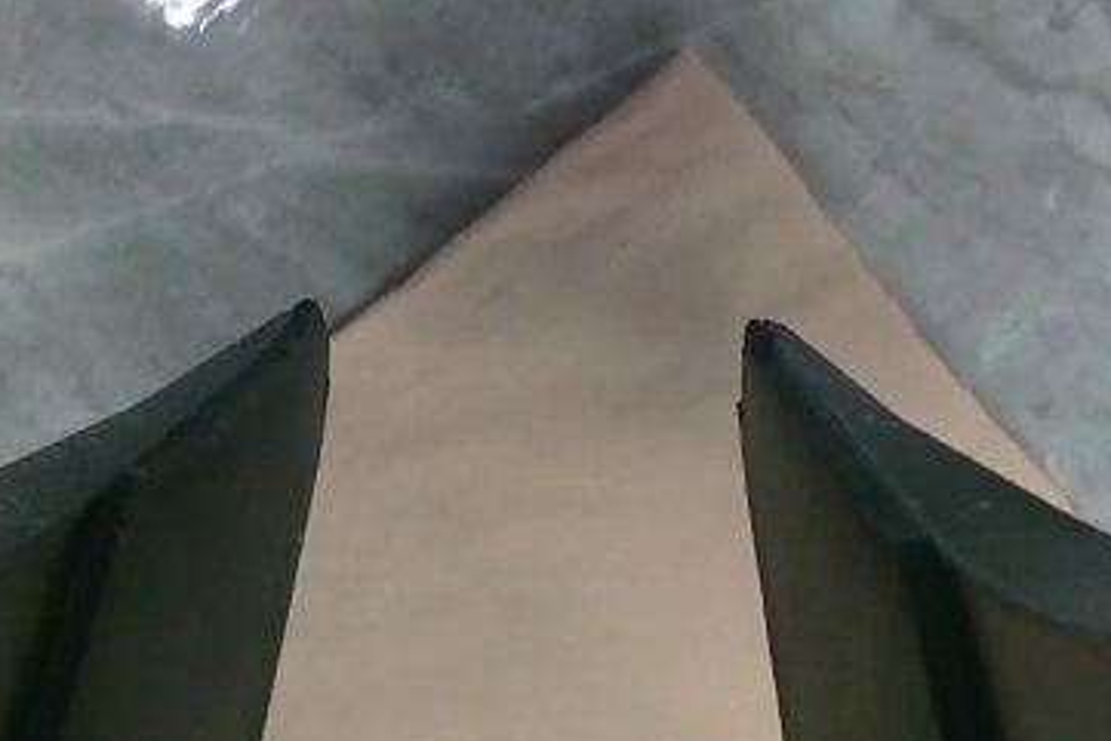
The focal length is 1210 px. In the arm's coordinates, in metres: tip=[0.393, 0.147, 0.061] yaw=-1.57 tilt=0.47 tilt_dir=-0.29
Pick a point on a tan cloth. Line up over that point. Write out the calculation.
Tan cloth: pixel (524, 733)
Spot straight below the gripper: (499, 186)
Error right in the picture ≈ 0.004 m
Error up in the picture ≈ -0.128 m
Picture right, in the arm's axes = (cos(yaw), sin(yaw)) = (cos(-1.57), sin(-1.57)) = (0.001, -1.000)
Picture up, in the arm's axes = (-sin(yaw), cos(yaw)) = (1.000, 0.001)
Move = error right × picture right + error up × picture up = 0.004 × (0.001, -1.000) + (-0.128) × (1.000, 0.001) = (-0.128, -0.004) m
Goal = tip + move = (0.393, 0.147) + (-0.128, -0.004) = (0.265, 0.143) m
Length of the move = √((-0.128)² + (-0.004)²) = 0.128 m
Lined up before the move (within 0.02 m)? 0.128 ≥ 0.02, so no
